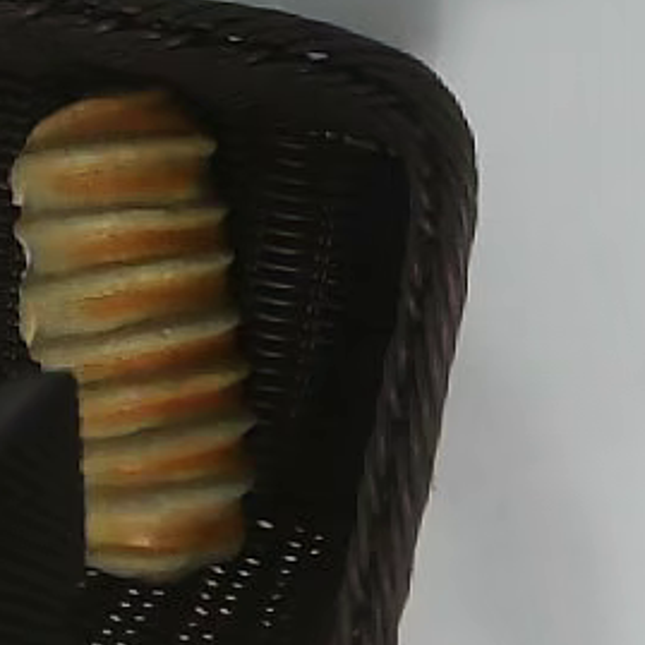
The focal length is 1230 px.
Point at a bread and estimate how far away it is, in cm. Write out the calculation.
Position in the image: (123, 226)
Edge pixels: (97, 99), (169, 578)
Apparent span = sqrt((169 - 97)^2 + (578 - 99)^2) = 484 px
Real span ≈ 13.4 cm
Depth = focal length * real span / apparent span = 1230 * 13.4 / 484 = 34.1 cm
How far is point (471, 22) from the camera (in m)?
0.401
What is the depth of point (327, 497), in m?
0.378
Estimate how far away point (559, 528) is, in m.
0.393
